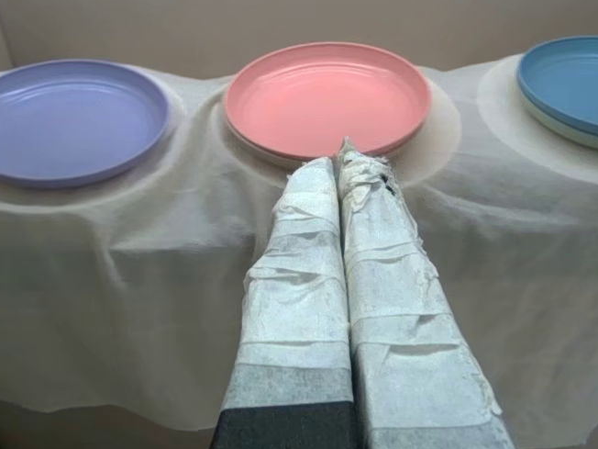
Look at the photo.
Question: From where this photo was taken, how far away is the spot at pixel (171, 26) (m)? Round it. Digits only.
Answer: 0.73

Question: Looking at this photo, would you say the spot at pixel (51, 376) is nearer to the camera than the spot at pixel (105, 273)? (yes/no)
Answer: no

Question: Estimate, in the real 3D scene, the distance from the spot at pixel (105, 273) to the spot at pixel (51, 376). [m] Round it. Digits only.
Answer: 0.16

Question: Guess how far the spot at pixel (544, 275) is from the lens. [m] Round it. Digits only.
Answer: 0.53

Question: Going by depth from the camera, is the spot at pixel (60, 247) the nearer one relative to the spot at pixel (33, 357)? (yes/no)
Answer: yes

Question: Tell me if the spot at pixel (172, 252) is beyond 0.3 metres from the camera. (yes/no)
Answer: yes

